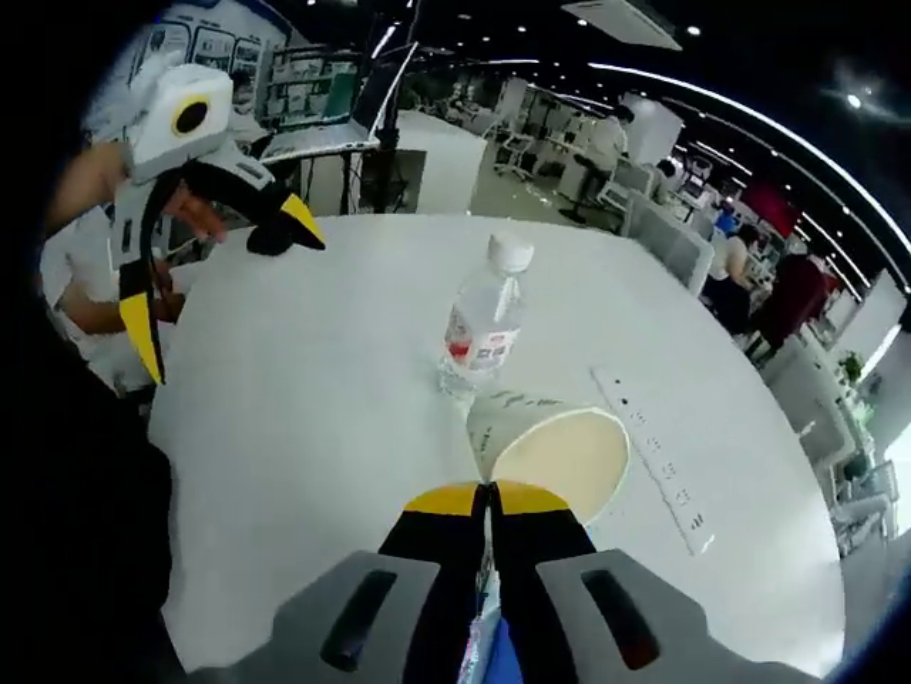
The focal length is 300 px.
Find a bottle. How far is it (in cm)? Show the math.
Position in the image: (481, 331)
Endpoints: (454, 302), (518, 330)
Size in the image = √((518 - 454)² + (330 - 302)²) = 70 px
Physical size ≈ 5.8 cm
Distance from the camera = focal length × physical size / size in the image = 300 × 5.8 / 70 = 24.9 cm
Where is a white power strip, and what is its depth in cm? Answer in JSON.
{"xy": [618, 391], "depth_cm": 40.4}
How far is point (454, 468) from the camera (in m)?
0.276
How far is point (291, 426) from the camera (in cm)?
25.3
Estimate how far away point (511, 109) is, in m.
3.525
